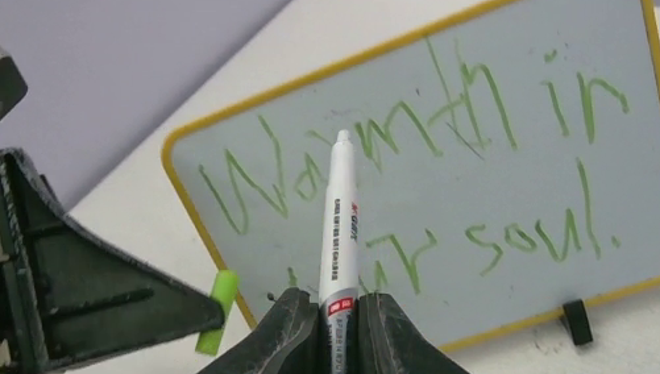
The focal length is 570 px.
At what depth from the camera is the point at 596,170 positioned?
0.346m

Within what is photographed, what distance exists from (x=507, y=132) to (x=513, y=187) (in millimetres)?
35

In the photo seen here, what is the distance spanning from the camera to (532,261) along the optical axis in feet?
1.208

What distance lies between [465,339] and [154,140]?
1.757 ft

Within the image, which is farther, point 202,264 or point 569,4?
point 202,264

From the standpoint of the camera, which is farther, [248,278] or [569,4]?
[248,278]

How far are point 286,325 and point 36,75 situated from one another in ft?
2.252

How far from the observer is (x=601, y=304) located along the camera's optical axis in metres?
0.394

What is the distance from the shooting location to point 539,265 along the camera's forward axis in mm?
369

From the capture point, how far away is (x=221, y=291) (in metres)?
0.280

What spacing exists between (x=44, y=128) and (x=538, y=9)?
60.7cm

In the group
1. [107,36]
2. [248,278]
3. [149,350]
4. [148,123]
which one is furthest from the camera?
[148,123]

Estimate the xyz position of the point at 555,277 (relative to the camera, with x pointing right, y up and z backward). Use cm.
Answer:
(15.0, -6.0, -37.1)

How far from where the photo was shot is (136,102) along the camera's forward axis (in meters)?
0.787

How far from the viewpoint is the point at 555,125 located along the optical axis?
1.112ft

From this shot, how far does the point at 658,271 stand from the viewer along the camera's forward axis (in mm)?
364

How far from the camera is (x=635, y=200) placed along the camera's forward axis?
0.350m

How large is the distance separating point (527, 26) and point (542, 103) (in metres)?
0.044

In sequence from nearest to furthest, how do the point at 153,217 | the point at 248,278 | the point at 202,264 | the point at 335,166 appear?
1. the point at 335,166
2. the point at 248,278
3. the point at 202,264
4. the point at 153,217

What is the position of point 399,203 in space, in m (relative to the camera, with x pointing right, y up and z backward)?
(0.044, -0.011, -0.361)

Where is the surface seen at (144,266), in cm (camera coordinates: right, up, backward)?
(-8.6, -3.7, -26.8)

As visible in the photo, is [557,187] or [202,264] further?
[202,264]

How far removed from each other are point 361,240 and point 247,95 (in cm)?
45.1
